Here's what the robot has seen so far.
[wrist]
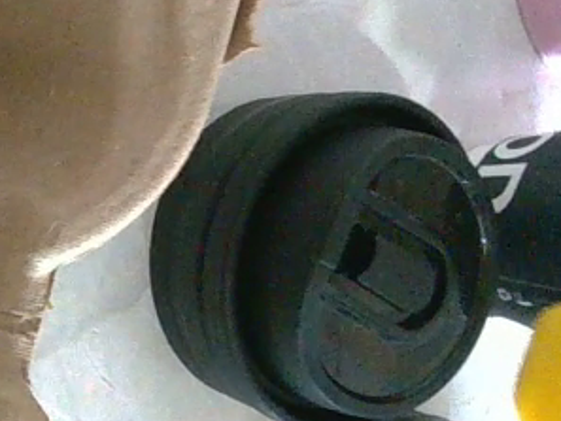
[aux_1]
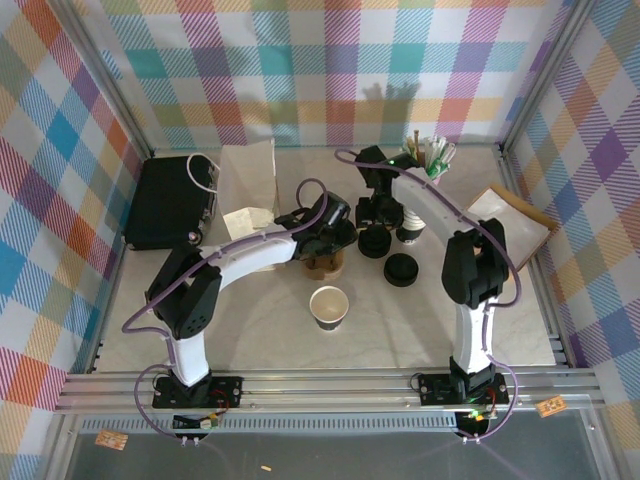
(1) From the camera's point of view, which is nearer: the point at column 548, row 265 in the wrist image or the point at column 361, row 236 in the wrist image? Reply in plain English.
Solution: The point at column 361, row 236 in the wrist image is nearer the lens.
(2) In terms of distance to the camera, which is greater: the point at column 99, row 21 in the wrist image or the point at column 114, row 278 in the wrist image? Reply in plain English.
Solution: The point at column 114, row 278 in the wrist image is deeper.
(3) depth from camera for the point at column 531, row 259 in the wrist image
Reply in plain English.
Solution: Roughly 25.5cm from the viewpoint.
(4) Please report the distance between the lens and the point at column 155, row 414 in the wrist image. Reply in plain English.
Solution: Around 19.8cm.
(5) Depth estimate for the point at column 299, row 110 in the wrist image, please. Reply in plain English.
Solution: That's 18.6cm.
